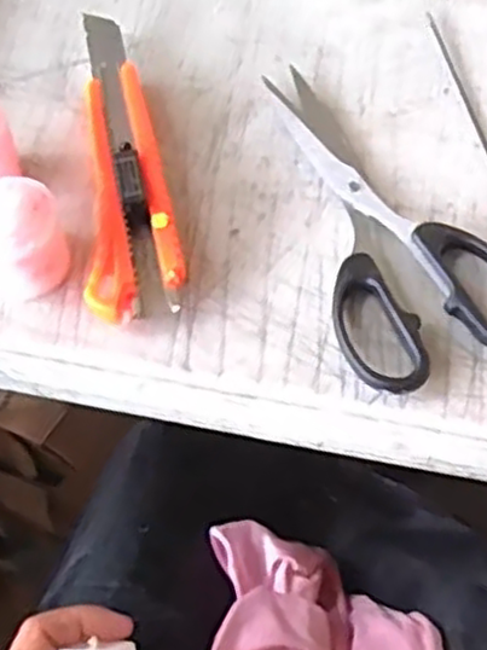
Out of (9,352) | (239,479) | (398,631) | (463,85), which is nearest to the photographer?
(9,352)

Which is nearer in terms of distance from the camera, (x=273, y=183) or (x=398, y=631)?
(x=273, y=183)

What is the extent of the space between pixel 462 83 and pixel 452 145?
3.9 centimetres

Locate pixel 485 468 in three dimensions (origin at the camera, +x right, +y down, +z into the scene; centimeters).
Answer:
(9.8, 5.7, 34.1)

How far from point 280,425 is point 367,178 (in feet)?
0.38

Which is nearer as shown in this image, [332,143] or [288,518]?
[332,143]

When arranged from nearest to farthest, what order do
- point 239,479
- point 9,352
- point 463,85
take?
point 9,352 → point 463,85 → point 239,479

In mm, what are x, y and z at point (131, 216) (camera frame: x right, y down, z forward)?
(-47, -47, 361)

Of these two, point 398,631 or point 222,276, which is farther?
point 398,631

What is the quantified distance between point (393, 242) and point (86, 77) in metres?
0.17

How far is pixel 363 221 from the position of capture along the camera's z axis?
0.36 meters

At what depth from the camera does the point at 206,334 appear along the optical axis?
35.1cm

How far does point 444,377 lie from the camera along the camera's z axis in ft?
1.10

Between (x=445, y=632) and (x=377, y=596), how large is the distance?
0.06 m

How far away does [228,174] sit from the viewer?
0.39 m

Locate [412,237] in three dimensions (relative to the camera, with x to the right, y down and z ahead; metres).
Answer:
(0.073, -0.038, 0.356)

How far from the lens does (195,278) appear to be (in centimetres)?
36.2

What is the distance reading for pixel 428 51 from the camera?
412mm

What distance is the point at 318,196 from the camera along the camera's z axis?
37.8 cm

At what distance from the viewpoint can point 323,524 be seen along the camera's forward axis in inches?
20.48

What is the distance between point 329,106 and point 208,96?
0.06 metres

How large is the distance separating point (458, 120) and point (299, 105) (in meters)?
0.08

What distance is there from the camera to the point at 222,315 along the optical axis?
0.35 m
